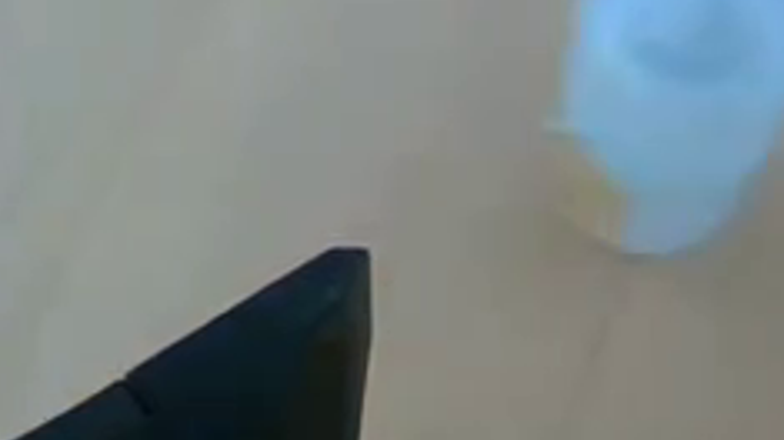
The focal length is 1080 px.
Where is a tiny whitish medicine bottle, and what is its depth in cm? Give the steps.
Position in the image: (685, 85)
Edge pixels: (577, 18), (778, 143)
Span in pixels = sqrt((778 - 577)^2 + (143 - 18)^2) = 237 px
Physical span ≈ 3.3 cm
Distance from the camera = focal length * physical span / span in pixels = 1080 * 3.3 / 237 = 15.0 cm
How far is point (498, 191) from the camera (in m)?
0.194
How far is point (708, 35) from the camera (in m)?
0.137
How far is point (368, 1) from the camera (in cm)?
20.8
